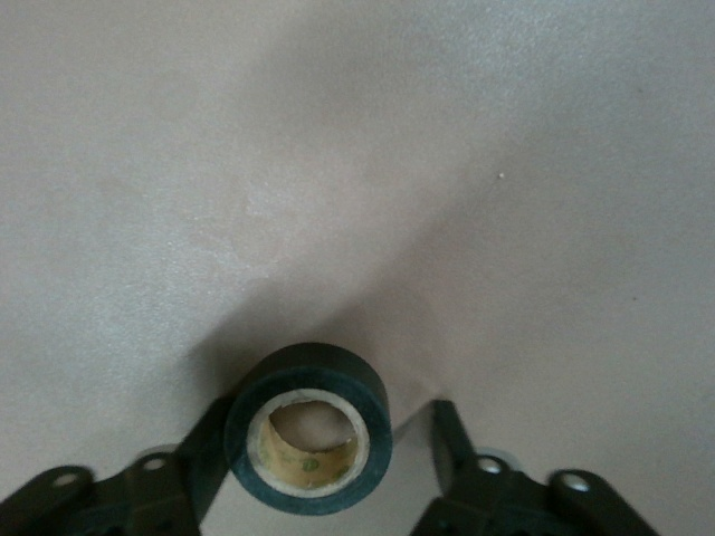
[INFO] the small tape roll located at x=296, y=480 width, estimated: 4.9 centimeters
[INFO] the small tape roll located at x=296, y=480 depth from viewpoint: 13.6 centimeters
